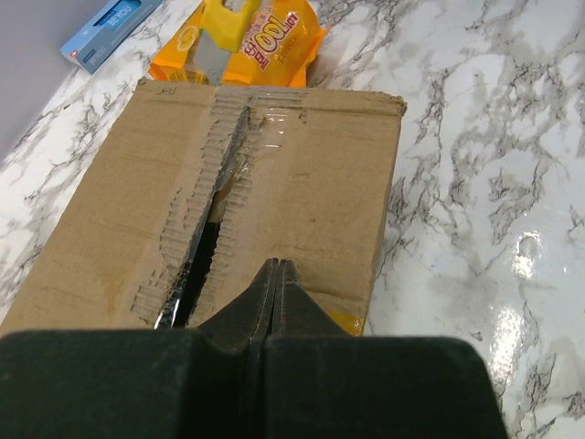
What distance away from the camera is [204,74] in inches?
14.33

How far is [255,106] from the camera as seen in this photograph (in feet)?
0.60

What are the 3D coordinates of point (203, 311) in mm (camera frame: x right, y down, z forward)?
(-37, 36, 146)

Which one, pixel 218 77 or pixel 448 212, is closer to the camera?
pixel 448 212

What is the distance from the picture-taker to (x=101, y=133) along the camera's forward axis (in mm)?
458

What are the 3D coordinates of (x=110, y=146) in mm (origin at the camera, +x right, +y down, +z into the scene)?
(-98, -41, 188)

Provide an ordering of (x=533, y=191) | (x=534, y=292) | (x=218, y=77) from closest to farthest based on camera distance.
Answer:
(x=534, y=292)
(x=533, y=191)
(x=218, y=77)

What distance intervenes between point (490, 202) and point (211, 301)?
0.28 metres

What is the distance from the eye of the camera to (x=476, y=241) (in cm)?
31.0

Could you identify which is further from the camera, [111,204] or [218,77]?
[218,77]

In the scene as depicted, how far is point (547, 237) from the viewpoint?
300mm

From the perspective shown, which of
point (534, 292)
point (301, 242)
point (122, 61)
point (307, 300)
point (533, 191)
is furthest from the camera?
point (122, 61)

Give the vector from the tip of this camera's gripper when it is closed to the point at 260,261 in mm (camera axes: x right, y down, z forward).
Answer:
(-8, -3, 3)

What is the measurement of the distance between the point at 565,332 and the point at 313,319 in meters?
0.28

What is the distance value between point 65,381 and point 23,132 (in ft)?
1.97

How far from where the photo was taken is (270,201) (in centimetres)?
16.2

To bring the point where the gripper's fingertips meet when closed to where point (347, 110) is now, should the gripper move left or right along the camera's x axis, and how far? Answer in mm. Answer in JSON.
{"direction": "right", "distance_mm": 32}

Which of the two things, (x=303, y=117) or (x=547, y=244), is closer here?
(x=303, y=117)

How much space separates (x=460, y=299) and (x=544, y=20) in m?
0.33

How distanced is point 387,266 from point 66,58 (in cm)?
53.8

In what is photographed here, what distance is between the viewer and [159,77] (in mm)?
401

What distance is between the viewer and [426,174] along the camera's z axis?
344 mm

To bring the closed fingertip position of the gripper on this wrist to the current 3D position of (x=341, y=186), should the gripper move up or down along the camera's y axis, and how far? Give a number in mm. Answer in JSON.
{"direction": "up", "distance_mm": 35}

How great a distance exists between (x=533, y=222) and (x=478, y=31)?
0.23 meters

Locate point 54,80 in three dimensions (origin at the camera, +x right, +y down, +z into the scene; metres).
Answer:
(-0.347, -0.207, 0.510)

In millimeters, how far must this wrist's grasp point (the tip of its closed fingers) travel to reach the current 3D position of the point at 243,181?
47

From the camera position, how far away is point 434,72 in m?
0.39
